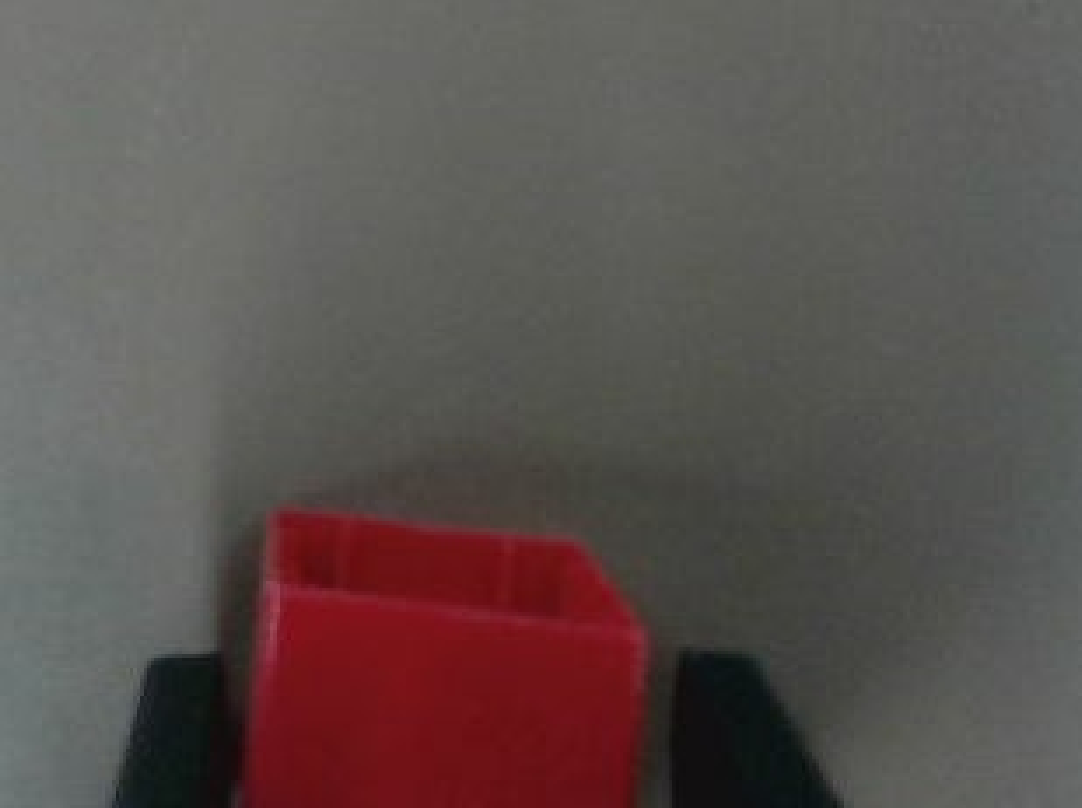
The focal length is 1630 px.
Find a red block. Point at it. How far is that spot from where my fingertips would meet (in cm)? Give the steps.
Where the fingertips would meet: at (449, 750), depth ≈ 16.0 cm
Red block: at (442, 743), depth ≈ 12.7 cm
Ahead = object depth - fingertip depth = 12.7 - 16.0 = -3.3 cm
Right of the fingertips ≈ -0.3 cm
Down from the fingertips ≈ -1.2 cm
Distance = √(ahead² + right² + down²) = √((-3.3)² + (-0.3)² + (-1.2)²) = 3.5 cm
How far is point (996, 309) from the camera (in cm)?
16.3
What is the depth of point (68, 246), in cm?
16.0
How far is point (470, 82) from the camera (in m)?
0.161
